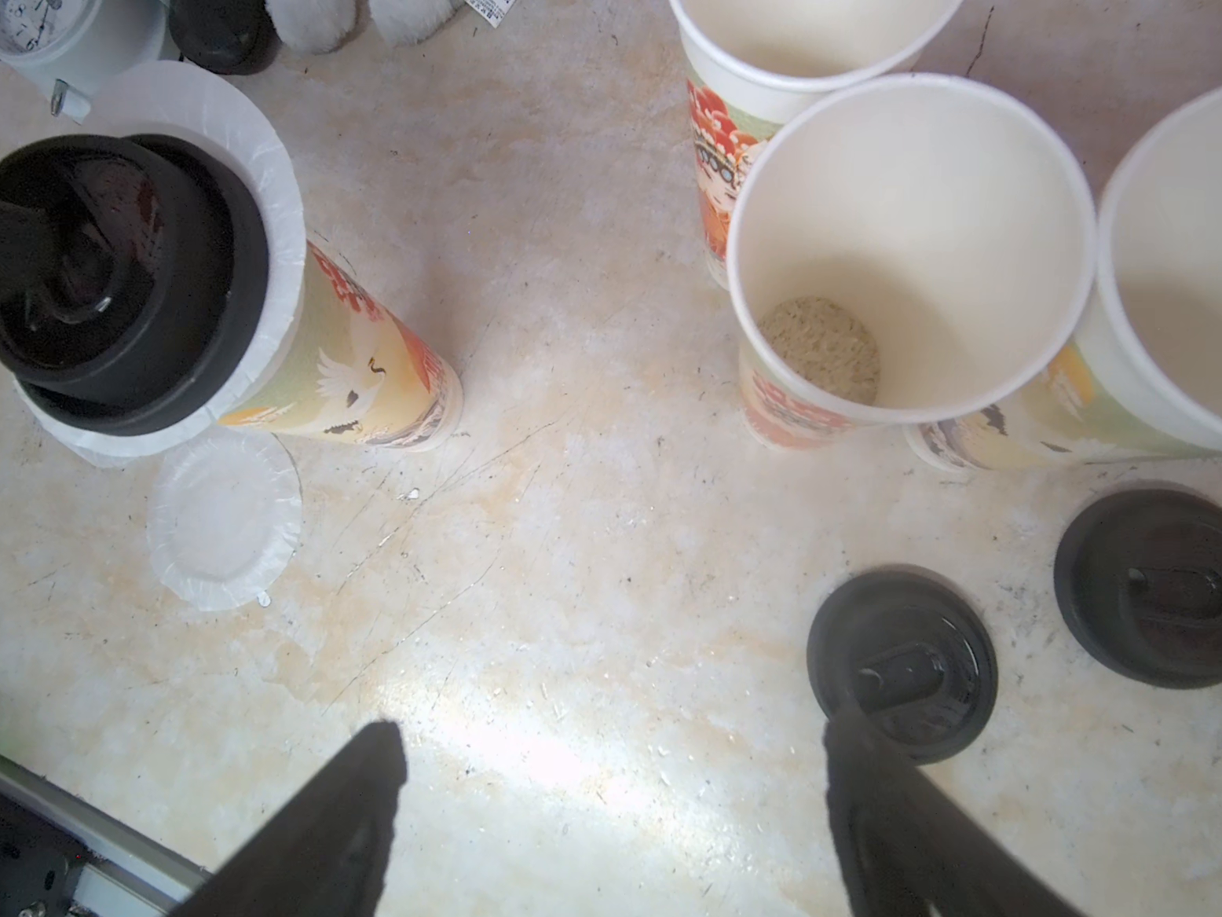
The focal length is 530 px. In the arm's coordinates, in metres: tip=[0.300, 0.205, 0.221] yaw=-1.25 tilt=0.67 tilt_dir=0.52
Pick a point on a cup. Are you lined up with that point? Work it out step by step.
Cup: at (913, 204)
Going straight down, the gripper lands at: (666, 635)
Offset right in the picture ≈ 0.086 m
Offset up in the picture ≈ 0.139 m
Picture right, in the arm's axes = (cos(yaw), sin(yaw)) = (cos(-1.25), sin(-1.25)) = (0.315, -0.949)
Picture up, in the arm's axes = (-sin(yaw), cos(yaw)) = (0.949, 0.315)
Move = offset right * picture right + offset up * picture up = 0.086 * (0.315, -0.949) + 0.139 * (0.949, 0.315) = (0.159, -0.038) m
New position = tip + move = (0.300, 0.205) + (0.159, -0.038) = (0.459, 0.167) m
Distance to move = sqrt(0.159^2 + (-0.038)^2) = 0.163 m
Lined up (within 0.02 m)? 0.163 >= 0.02, so no
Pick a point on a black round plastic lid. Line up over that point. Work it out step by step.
Black round plastic lid: at (898, 646)
Going straight down, the gripper lands at: (666, 635)
Offset right in the picture ≈ 0.117 m
Offset up in the picture ≈ -0.001 m
Picture right, in the arm's axes = (cos(yaw), sin(yaw)) = (cos(-1.25), sin(-1.25)) = (0.315, -0.949)
Picture up, in the arm's axes = (-sin(yaw), cos(yaw)) = (0.949, 0.315)
Move = offset right * picture right + offset up * picture up = 0.117 * (0.315, -0.949) + (-0.001) * (0.949, 0.315) = (0.036, -0.111) m
New position = tip + move = (0.300, 0.205) + (0.036, -0.111) = (0.336, 0.094) m
Distance to move = sqrt(0.036^2 + (-0.111)^2) = 0.117 m
Lined up before the move (within 0.02 m)? 0.117 >= 0.02, so no
